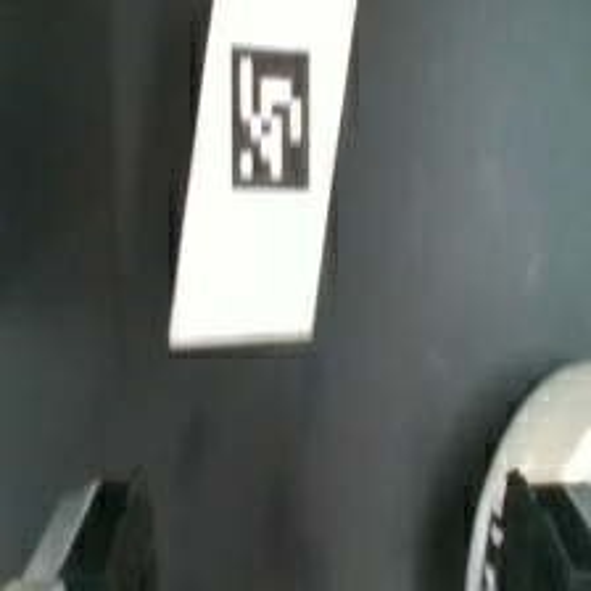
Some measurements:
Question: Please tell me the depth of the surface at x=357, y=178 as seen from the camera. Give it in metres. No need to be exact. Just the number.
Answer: 0.14

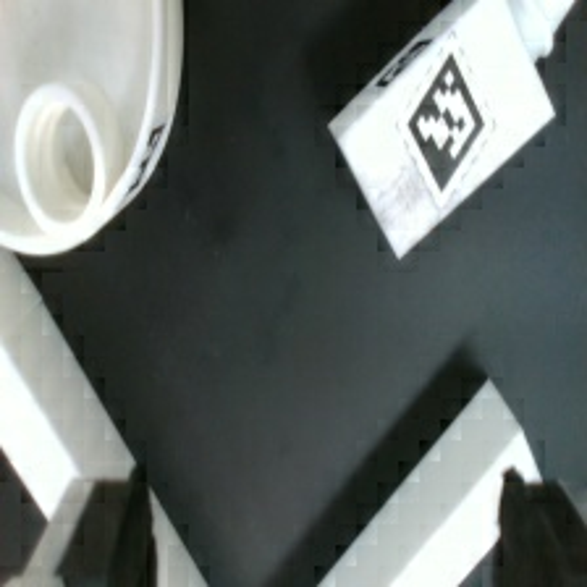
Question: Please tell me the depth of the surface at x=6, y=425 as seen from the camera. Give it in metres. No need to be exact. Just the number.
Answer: 0.17

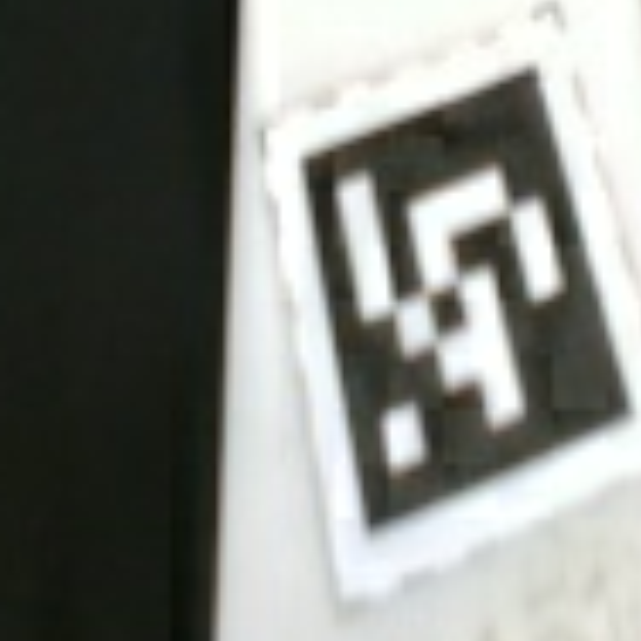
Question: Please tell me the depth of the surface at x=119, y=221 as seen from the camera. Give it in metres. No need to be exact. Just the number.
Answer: 0.13

